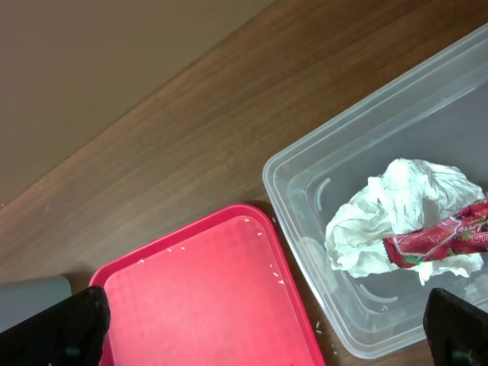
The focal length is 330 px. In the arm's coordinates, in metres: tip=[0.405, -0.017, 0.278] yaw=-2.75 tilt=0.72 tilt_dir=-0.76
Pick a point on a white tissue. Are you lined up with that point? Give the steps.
White tissue: at (422, 191)
Going straight down, the gripper lands at: (354, 268)
Error right in the image: about 0.070 m
Error up in the image: about 0.074 m
Image right, in the arm's axes = (cos(yaw), sin(yaw)) = (cos(-2.75), sin(-2.75)) = (-0.924, -0.382)
Image up, in the arm's axes = (-sin(yaw), cos(yaw)) = (0.382, -0.924)
Move = error right * image right + error up * image up = 0.070 * (-0.924, -0.382) + 0.074 * (0.382, -0.924) = (-0.036, -0.095) m
Target = tip + move = (0.405, -0.017) + (-0.036, -0.095) = (0.369, -0.112) m
Length of the move = sqrt((-0.036)^2 + (-0.095)^2) = 0.102 m
Lined up (within 0.02 m)? 0.102 >= 0.02, so no
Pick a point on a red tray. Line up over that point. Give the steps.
Red tray: at (206, 306)
Going straight down, the gripper lands at: (354, 268)
Error right in the image: about -0.183 m
Error up in the image: about -0.051 m
Image right, in the arm's axes = (cos(yaw), sin(yaw)) = (cos(-2.75), sin(-2.75)) = (-0.924, -0.382)
Image up, in the arm's axes = (-sin(yaw), cos(yaw)) = (0.382, -0.924)
Move = error right * image right + error up * image up = -0.183 * (-0.924, -0.382) + (-0.051) * (0.382, -0.924) = (0.150, 0.117) m
Target = tip + move = (0.405, -0.017) + (0.150, 0.117) = (0.555, 0.100) m
Length of the move = sqrt(0.150^2 + 0.117^2) = 0.190 m
Lined up to begin with (within 0.02 m)? 0.190 >= 0.02, so no
